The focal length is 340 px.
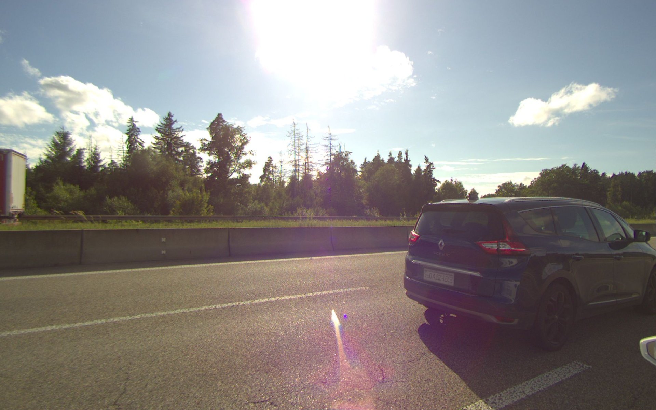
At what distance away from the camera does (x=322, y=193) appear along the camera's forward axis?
7793 cm

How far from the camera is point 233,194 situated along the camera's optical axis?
215ft

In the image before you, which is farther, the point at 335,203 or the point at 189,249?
the point at 335,203

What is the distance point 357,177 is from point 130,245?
71.4 metres

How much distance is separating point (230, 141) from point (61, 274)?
63.6 m

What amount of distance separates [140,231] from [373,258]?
324 inches

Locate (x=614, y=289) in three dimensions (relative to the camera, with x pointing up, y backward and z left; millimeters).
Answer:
(-1021, -4371, -3689)

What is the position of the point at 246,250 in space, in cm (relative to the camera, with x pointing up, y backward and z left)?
(-125, -1002, 249)

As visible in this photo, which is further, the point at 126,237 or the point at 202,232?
the point at 202,232

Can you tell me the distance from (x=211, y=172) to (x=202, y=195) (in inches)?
1382

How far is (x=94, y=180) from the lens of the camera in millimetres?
63290

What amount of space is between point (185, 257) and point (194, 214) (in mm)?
18438

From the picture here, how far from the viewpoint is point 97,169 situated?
63424 millimetres

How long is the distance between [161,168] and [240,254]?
60.6m

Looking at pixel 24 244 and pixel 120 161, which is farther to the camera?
pixel 120 161

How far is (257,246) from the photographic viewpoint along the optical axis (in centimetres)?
1029

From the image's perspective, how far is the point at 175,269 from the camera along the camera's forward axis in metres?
7.47

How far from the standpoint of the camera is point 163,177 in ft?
202

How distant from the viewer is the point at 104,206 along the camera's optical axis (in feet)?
155

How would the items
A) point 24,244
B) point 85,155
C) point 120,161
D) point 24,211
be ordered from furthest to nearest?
1. point 120,161
2. point 85,155
3. point 24,211
4. point 24,244

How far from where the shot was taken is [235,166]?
69.3 m

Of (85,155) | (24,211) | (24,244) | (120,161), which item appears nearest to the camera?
(24,244)

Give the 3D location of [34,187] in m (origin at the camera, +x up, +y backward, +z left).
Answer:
(0.94, -16.35, 14.37)
